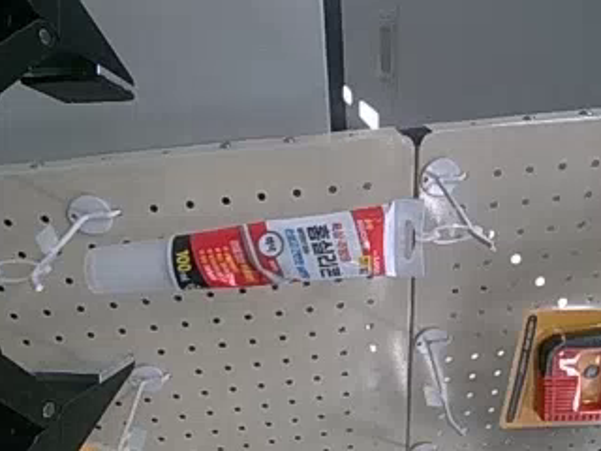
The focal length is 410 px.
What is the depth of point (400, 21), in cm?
32.7
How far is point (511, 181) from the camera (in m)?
0.347
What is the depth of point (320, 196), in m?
0.336
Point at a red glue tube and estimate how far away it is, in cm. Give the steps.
Location: (355, 243)
Edge pixels: (86, 259), (416, 237)
Size in the image = √((416 - 86)² + (259 - 237)²) = 331 px
Physical size ≈ 20.3 cm
Distance = focal length · physical size / size in the image = 410 · 20.3 / 331 = 25.1 cm
